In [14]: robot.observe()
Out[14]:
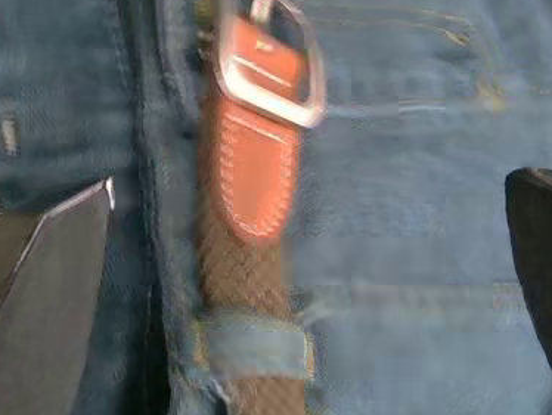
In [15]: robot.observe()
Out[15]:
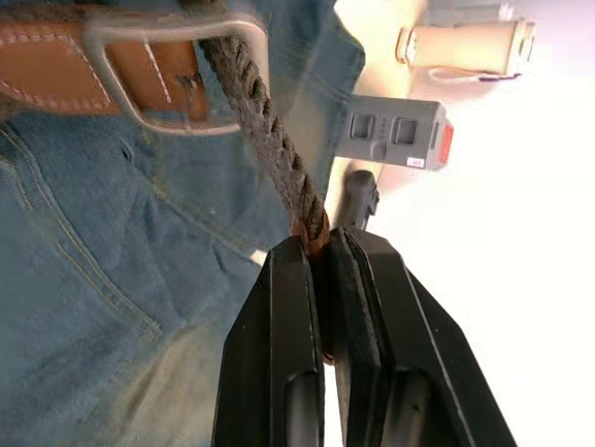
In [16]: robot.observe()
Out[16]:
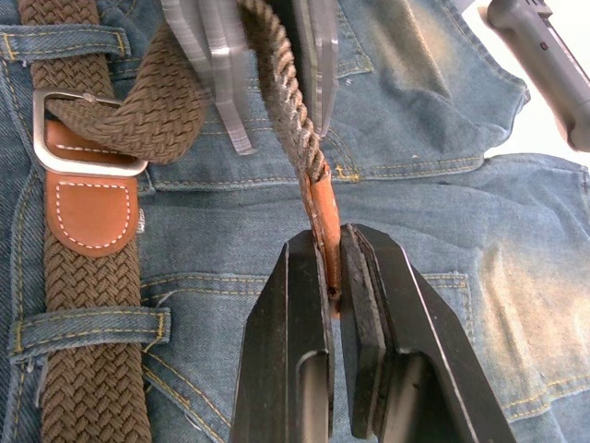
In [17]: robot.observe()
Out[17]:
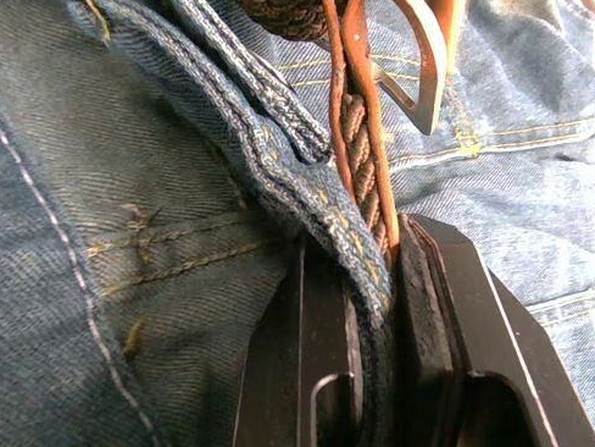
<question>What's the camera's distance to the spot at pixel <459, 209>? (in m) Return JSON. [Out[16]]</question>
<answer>{"answer_m": 0.249}</answer>
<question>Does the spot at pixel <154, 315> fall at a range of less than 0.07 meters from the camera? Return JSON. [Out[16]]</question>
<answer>{"answer": false}</answer>
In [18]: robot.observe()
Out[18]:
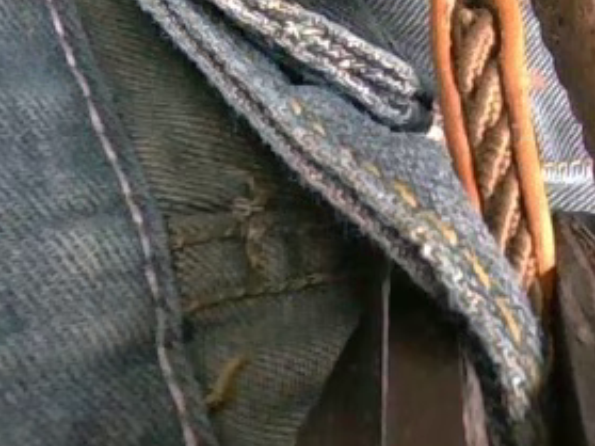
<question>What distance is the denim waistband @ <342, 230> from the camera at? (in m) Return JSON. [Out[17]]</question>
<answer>{"answer_m": 0.069}</answer>
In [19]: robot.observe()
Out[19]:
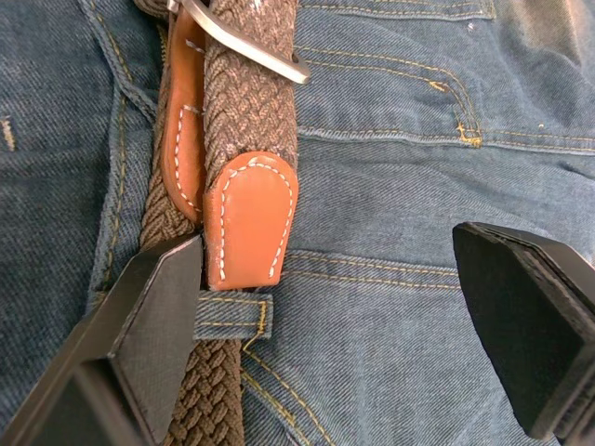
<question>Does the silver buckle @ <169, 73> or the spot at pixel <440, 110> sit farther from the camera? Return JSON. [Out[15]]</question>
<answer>{"answer": "spot at pixel <440, 110>"}</answer>
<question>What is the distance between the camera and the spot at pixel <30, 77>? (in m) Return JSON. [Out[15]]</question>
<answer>{"answer_m": 0.117}</answer>
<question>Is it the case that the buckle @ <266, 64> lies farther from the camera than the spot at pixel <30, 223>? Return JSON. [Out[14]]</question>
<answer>{"answer": true}</answer>
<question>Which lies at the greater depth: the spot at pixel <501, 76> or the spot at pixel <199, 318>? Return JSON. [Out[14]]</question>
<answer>{"answer": "spot at pixel <501, 76>"}</answer>
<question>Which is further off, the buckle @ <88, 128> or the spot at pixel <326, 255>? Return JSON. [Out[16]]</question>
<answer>{"answer": "buckle @ <88, 128>"}</answer>
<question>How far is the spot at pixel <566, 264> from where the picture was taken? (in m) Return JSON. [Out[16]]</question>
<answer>{"answer_m": 0.281}</answer>
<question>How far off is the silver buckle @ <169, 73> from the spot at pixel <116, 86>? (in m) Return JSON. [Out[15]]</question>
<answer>{"answer_m": 0.016}</answer>
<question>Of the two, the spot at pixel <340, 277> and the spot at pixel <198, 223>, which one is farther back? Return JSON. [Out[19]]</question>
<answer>{"answer": "spot at pixel <340, 277>"}</answer>
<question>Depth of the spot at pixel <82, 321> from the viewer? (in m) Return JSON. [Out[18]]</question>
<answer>{"answer_m": 0.086}</answer>
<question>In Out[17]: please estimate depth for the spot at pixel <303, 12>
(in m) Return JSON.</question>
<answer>{"answer_m": 0.098}</answer>
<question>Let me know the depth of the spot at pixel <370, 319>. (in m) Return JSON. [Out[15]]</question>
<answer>{"answer_m": 0.066}</answer>
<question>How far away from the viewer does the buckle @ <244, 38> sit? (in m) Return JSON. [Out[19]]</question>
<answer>{"answer_m": 0.090}</answer>
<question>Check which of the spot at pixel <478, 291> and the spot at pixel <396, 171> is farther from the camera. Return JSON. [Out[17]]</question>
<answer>{"answer": "spot at pixel <396, 171>"}</answer>
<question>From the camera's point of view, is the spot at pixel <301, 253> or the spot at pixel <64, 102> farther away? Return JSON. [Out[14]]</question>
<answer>{"answer": "spot at pixel <301, 253>"}</answer>
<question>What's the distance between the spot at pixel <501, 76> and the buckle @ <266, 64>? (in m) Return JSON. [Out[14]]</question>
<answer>{"answer_m": 0.125}</answer>
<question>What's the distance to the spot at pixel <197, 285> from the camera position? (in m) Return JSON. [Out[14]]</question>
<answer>{"answer_m": 0.107}</answer>
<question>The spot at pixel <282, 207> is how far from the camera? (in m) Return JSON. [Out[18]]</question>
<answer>{"answer_m": 0.099}</answer>
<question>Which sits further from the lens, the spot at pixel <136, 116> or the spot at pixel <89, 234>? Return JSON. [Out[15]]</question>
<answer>{"answer": "spot at pixel <89, 234>"}</answer>
